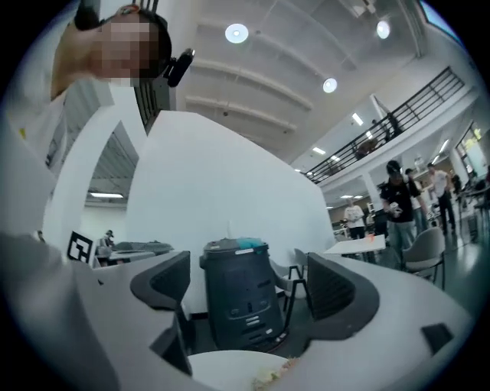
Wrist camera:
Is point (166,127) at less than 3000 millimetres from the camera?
yes
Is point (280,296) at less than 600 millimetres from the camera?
no
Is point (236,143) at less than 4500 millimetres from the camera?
yes
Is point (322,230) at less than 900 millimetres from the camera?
no
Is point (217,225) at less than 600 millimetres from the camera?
no
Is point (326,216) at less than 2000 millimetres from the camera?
no
